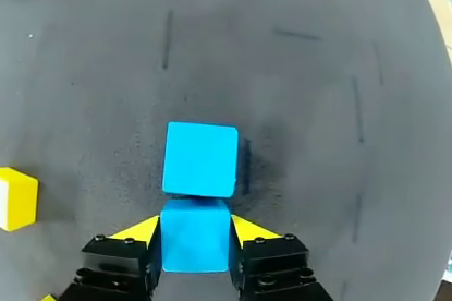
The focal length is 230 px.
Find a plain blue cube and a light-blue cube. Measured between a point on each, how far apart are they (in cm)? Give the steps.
Plain blue cube: at (202, 151), depth ≈ 9.3 cm
Light-blue cube: at (194, 225), depth ≈ 8.9 cm
Gap in the image plane ≈ 3.0 cm
Depth gap = 9.3 − 8.9 = 0.4 cm
Distance = √(gap in the image plane² + depth gap²) = √(3.0² + 0.4²) = 3.0 cm
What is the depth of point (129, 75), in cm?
12.6
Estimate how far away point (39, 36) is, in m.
0.13
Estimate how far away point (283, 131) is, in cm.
12.6
